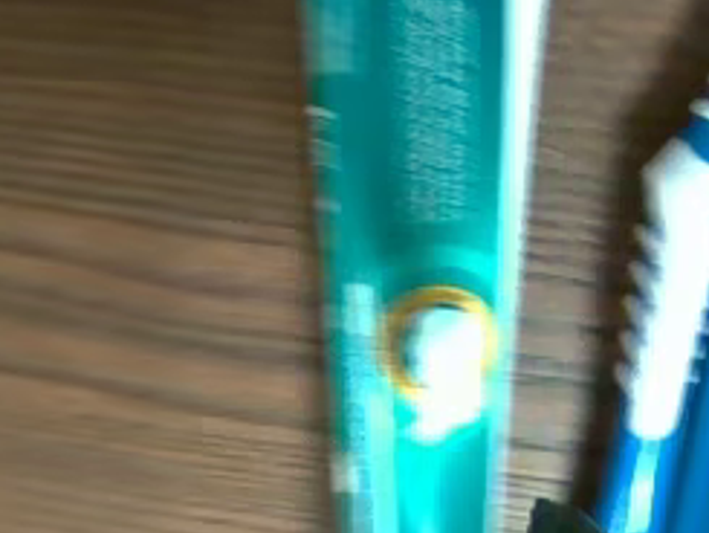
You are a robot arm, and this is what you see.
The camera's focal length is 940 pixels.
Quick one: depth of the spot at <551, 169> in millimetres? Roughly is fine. about 134mm
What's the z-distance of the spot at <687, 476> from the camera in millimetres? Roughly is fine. about 136mm
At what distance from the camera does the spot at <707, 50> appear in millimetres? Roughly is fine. about 129mm
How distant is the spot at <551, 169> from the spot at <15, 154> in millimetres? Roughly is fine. about 77mm
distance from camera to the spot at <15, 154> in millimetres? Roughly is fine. about 134mm
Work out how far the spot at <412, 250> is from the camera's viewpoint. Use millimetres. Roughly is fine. about 120mm
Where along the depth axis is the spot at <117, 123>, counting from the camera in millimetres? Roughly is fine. about 132mm
